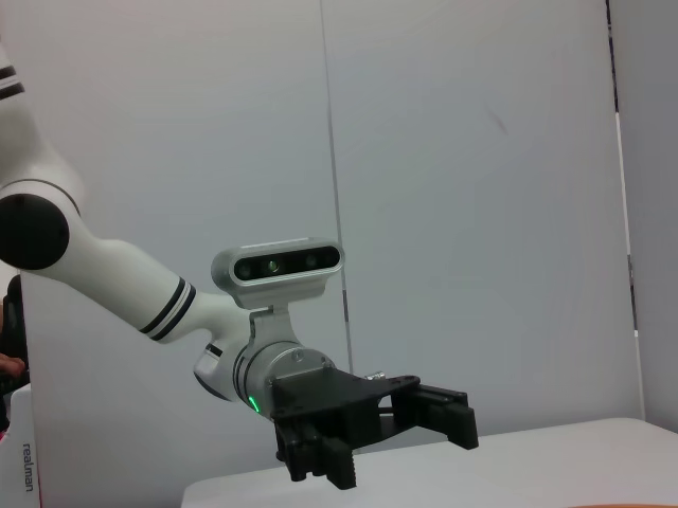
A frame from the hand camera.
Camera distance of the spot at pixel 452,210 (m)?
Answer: about 0.869 meters
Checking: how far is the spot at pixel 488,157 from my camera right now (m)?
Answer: about 0.874 meters
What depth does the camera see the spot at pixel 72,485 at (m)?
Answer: about 0.795 meters
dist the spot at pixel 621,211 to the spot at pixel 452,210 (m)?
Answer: about 0.238 meters
